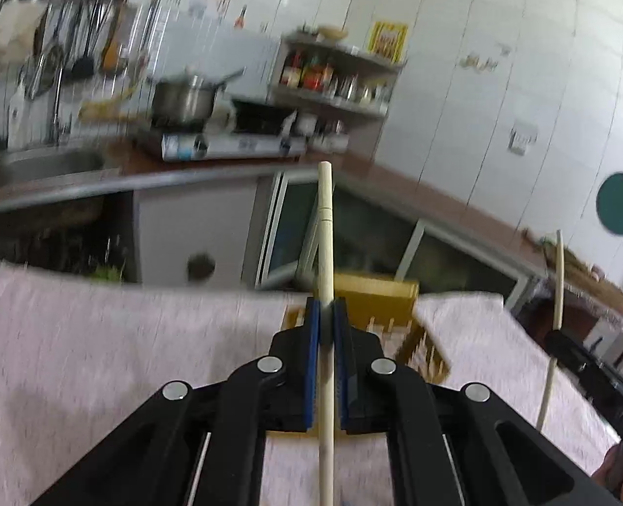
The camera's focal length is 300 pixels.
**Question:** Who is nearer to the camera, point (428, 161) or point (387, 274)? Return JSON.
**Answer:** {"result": "point (387, 274)"}

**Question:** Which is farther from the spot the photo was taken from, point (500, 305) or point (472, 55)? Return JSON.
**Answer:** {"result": "point (472, 55)"}

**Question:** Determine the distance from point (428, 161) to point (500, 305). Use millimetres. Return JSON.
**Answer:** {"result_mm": 1235}

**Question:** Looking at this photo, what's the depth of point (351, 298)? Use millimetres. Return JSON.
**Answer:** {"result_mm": 280}

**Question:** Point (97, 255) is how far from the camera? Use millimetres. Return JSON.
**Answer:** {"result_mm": 1060}

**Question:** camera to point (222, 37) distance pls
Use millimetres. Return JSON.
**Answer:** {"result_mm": 1190}

